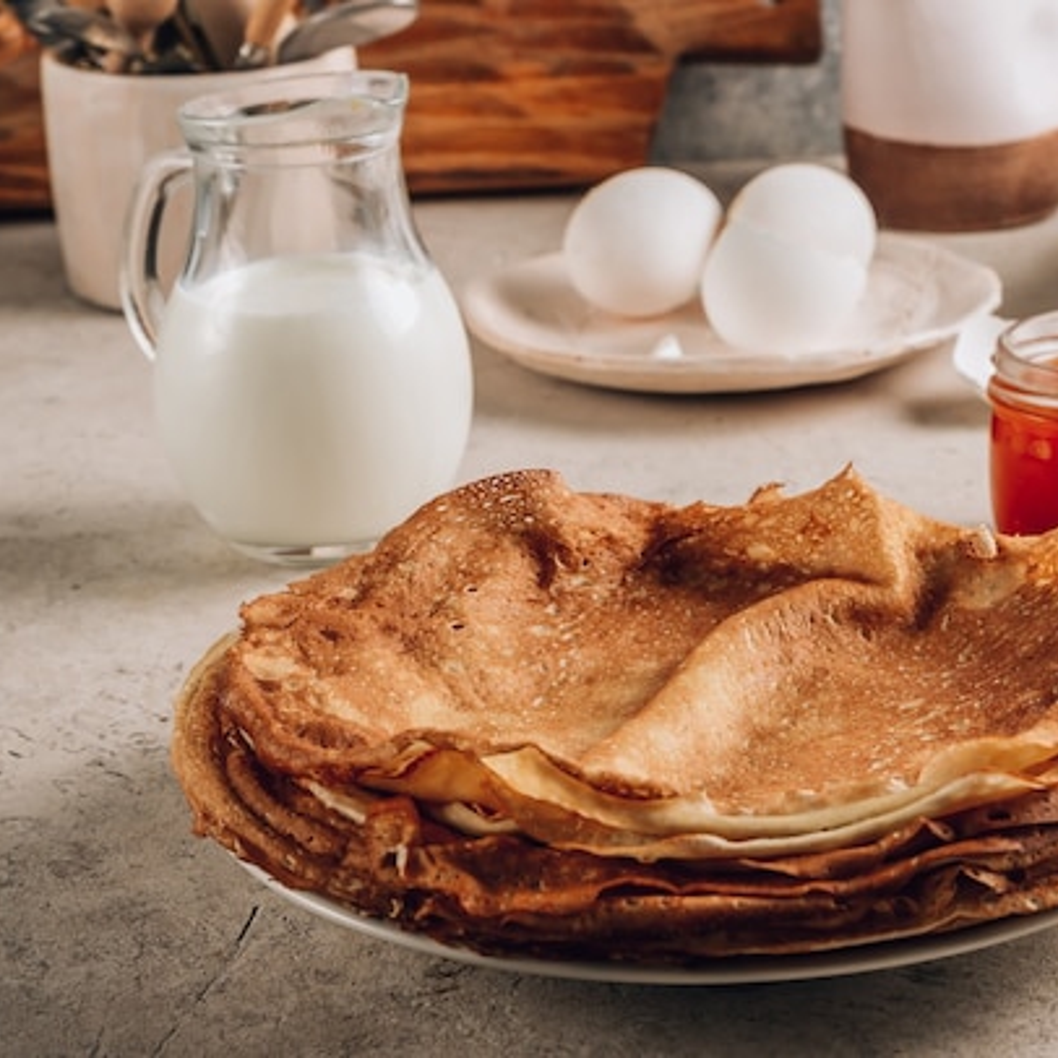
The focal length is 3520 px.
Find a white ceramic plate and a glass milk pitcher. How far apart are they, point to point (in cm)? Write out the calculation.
White ceramic plate: at (733, 968), depth ≈ 67.5 cm
Glass milk pitcher: at (300, 321), depth ≈ 88.5 cm
Offset across the image ≈ 17.3 cm
Depth offset = 88.5 - 67.5 = 21.0 cm
Straight-line distance = √(offset across the image² + depth offset²) = √(17.3² + 21.0²) = 27.2 cm
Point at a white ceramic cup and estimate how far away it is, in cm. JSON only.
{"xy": [121, 152], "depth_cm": 109.6}
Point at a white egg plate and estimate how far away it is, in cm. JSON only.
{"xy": [697, 355], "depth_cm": 102.9}
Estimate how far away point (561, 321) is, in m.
1.078
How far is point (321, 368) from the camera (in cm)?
88.8
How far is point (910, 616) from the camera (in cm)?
75.6
